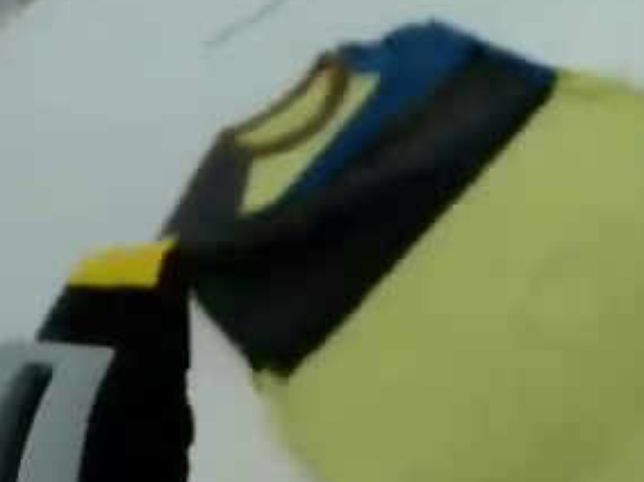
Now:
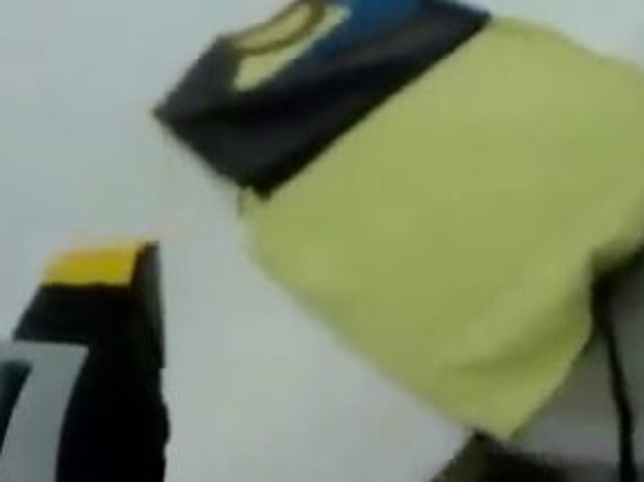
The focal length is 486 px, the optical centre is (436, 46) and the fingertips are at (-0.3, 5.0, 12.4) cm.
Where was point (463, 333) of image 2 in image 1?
out of view
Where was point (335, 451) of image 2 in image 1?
out of view
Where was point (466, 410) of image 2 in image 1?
out of view
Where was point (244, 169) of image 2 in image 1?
[260, 338]
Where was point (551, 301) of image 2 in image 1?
out of view
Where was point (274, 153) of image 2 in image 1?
[294, 315]
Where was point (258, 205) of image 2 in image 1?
[279, 387]
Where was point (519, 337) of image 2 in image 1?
out of view
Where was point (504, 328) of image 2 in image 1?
out of view
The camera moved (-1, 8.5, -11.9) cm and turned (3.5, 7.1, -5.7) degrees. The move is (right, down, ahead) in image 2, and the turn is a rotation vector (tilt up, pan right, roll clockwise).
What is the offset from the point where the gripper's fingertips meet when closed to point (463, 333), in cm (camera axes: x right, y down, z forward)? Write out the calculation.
Match in image 1: out of view, so can't triangulate
Depth: about 24.5 cm
Right of the camera: about 1.6 cm
Down from the camera: about 16.6 cm
From the fingertips = (right, down, depth) - fingertips = (1.6, 16.6, 24.5) - (-0.3, 5.0, 12.4) = (1.9, 11.6, 12.1) cm
Between the fingers? no
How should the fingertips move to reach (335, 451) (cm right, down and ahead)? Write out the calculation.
Match in image 1: out of view, so can't triangulate
Depth: about 18.3 cm
Right of the camera: about -5.2 cm
Down from the camera: about 21.2 cm
From the fingertips = (right, down, depth) - fingertips = (-5.2, 21.2, 18.3) - (-0.3, 5.0, 12.4) = (-4.9, 16.2, 5.9) cm
Between the fingers? no
